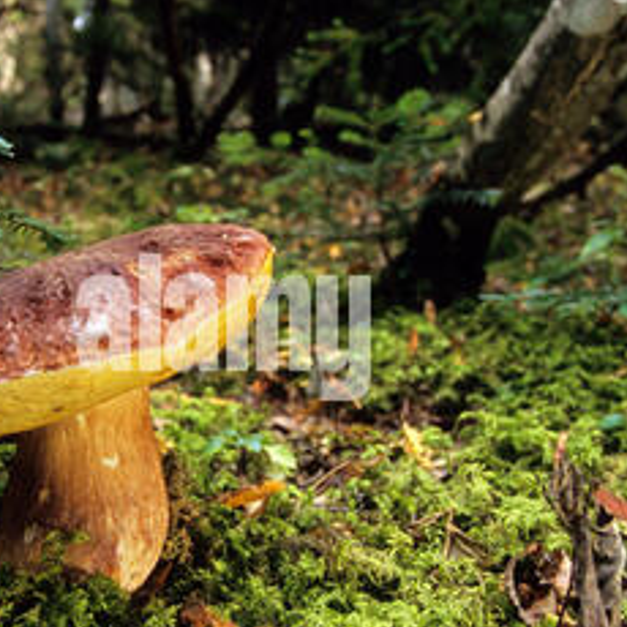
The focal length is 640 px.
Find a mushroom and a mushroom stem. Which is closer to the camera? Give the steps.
Mushroom: at (72, 383), depth ≈ 16.6 cm
Mushroom stem: at (91, 492), depth ≈ 21.8 cm
Depths: 16.6 < 21.8
Closer to the camera: mushroom
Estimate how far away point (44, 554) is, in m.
0.21
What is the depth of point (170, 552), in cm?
22.6
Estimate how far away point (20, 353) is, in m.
0.16
